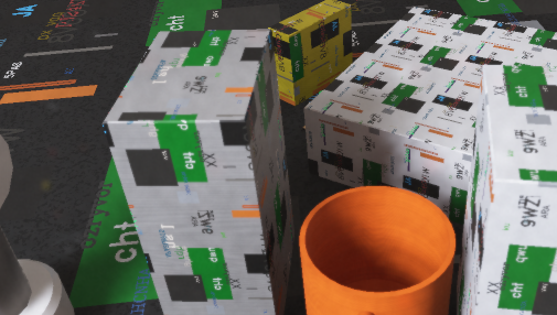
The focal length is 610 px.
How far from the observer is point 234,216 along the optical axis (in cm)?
31.5

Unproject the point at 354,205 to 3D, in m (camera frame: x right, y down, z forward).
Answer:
(0.046, 0.029, 0.364)

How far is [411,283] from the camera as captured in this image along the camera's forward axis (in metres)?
0.392

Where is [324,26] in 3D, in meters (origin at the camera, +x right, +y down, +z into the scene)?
(0.044, -0.124, 0.574)

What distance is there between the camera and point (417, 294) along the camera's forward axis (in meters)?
0.297

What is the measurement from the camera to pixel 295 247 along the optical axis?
1.448 feet

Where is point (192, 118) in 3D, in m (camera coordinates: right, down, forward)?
(-0.039, -0.018, 0.283)

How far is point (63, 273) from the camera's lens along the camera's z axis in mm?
445

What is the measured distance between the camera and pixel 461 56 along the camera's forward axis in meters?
0.507

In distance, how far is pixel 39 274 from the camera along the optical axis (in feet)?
1.303

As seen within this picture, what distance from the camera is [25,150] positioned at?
22.60 inches

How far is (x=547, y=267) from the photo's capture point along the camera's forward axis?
0.248 m
